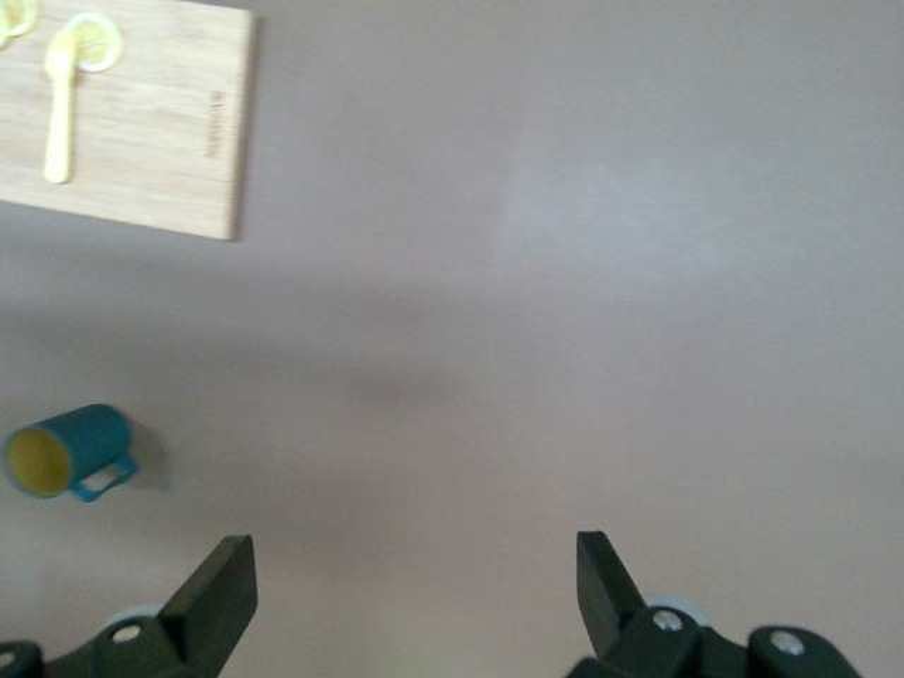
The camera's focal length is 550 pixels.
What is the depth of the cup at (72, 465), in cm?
63.8
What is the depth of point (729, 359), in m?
0.579
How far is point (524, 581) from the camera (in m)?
0.644
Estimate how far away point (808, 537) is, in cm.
59.8
